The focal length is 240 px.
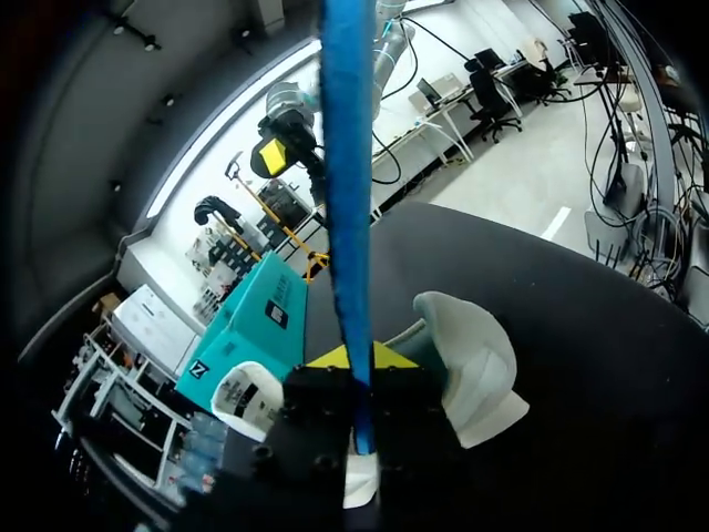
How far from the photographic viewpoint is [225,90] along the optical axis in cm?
202.3

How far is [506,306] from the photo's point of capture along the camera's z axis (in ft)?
0.682

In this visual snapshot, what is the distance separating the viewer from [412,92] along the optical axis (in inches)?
104.08

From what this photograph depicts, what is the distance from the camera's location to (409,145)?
2935mm

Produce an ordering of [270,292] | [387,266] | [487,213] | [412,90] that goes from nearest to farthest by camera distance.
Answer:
[387,266], [270,292], [487,213], [412,90]

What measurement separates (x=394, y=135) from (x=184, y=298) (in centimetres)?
395.4

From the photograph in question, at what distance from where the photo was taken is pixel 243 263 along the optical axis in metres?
2.726

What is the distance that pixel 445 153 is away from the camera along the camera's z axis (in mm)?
3053

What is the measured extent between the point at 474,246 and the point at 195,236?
3.780 metres

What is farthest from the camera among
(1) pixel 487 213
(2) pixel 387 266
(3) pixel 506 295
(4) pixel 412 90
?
(4) pixel 412 90

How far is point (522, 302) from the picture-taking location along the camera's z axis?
0.196 m

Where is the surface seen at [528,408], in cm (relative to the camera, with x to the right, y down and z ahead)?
(13.2, 11.6, 11.8)

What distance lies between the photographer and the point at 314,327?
47.8cm

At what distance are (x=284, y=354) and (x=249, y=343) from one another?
0.073m

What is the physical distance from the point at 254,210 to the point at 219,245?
26.71 inches

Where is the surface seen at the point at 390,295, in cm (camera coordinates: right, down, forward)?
(5.0, 5.6, 37.6)

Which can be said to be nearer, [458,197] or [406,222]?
[406,222]

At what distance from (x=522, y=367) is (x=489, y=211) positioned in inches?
69.40

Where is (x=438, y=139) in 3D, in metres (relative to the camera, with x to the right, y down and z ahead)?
(1.131, -1.759, 2.920)

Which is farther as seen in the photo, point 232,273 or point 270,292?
point 232,273

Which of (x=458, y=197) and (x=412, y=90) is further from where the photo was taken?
(x=412, y=90)

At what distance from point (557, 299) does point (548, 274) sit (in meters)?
0.036

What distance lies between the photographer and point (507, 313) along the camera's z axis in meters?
0.201
